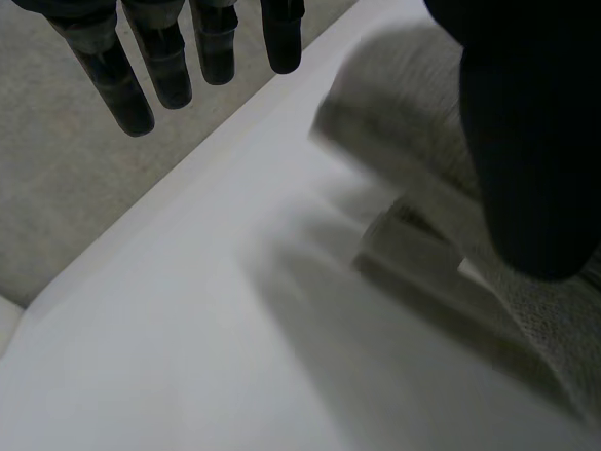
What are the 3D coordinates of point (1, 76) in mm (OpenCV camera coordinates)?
(-395, -197, 524)

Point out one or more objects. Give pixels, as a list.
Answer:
- towel (409,119)

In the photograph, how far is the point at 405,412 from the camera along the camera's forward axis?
0.446ft

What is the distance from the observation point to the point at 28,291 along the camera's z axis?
0.623 metres

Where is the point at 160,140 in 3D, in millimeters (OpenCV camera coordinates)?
(-216, -132, 619)

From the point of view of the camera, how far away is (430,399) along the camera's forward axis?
0.449 feet

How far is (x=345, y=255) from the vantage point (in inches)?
8.21

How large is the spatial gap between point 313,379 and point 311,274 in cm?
6.0

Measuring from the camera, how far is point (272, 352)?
0.624 ft

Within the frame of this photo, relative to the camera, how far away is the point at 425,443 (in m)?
0.126

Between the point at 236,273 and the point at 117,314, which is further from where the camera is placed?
the point at 117,314

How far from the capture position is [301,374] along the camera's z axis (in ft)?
0.563

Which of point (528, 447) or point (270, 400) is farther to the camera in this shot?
point (270, 400)

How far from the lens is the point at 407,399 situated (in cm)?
13.9

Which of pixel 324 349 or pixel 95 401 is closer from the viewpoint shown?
pixel 324 349

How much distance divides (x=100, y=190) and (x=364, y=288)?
550 mm

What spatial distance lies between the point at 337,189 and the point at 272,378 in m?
0.127

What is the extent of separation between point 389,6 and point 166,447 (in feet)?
1.668
